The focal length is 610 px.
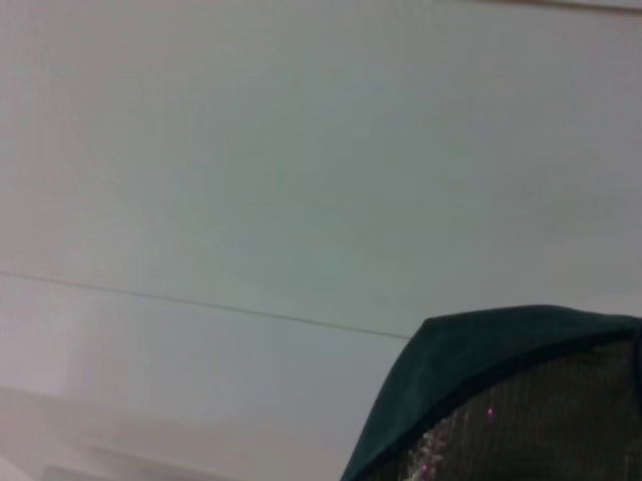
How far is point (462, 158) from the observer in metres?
0.422

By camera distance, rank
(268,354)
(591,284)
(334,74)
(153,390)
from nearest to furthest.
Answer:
(334,74)
(591,284)
(268,354)
(153,390)

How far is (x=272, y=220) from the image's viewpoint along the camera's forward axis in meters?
0.518

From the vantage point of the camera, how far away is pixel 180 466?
3.804ft

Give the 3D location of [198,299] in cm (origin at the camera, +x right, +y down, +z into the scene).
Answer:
(-13.9, 6.1, 65.3)

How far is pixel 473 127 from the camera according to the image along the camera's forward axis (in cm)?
40.0

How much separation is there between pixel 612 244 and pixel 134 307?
50.2cm

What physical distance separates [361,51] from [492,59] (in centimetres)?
7.7

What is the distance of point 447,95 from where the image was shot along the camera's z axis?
385 mm

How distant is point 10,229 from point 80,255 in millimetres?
72

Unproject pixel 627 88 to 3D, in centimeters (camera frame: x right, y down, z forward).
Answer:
(17.5, -9.0, 35.9)

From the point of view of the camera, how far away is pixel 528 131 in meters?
0.394

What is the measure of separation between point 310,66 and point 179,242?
252 millimetres

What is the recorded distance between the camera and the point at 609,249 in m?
0.469

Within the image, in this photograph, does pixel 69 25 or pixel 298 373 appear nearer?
pixel 69 25

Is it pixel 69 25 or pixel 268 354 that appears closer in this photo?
pixel 69 25

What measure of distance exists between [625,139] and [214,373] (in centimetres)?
58.4

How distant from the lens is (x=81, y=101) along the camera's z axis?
454 millimetres

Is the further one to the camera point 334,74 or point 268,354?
point 268,354

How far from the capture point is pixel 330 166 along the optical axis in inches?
17.84

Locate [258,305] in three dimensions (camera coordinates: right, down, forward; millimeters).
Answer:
(-73, 66, 637)

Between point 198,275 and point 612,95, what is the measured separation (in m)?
0.408

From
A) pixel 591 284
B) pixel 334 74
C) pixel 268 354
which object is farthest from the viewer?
pixel 268 354
